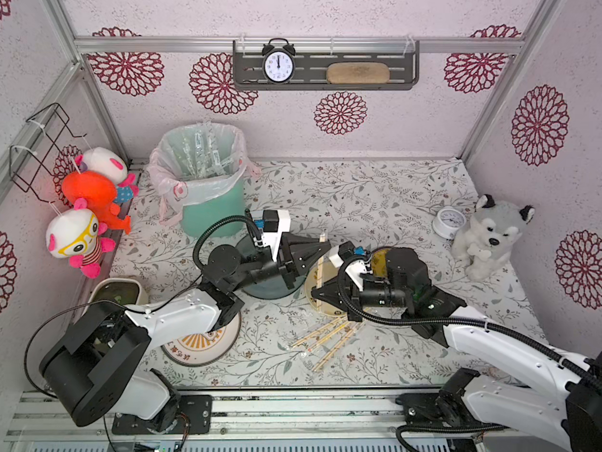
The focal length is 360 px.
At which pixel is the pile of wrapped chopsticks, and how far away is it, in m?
(327, 341), 0.856 m
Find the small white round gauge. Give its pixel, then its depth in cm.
(448, 221), 103.1 cm
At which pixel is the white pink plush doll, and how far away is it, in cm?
(126, 184), 104.7 cm
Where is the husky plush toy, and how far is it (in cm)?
(486, 243), 85.6 cm
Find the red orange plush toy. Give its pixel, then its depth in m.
(107, 210), 0.982 m
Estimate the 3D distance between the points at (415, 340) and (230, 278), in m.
0.519
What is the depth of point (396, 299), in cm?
66.4
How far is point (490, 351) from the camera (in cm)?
52.7
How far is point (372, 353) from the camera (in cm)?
83.9
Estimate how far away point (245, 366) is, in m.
0.823
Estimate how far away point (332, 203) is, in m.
1.124
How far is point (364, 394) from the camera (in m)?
0.789
